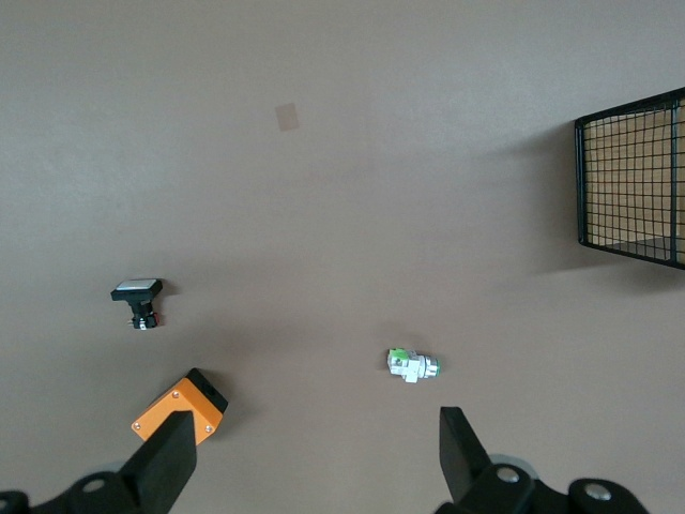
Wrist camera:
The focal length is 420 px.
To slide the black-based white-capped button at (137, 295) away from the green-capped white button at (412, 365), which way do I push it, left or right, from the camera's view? left
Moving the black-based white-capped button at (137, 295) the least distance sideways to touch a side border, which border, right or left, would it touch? left
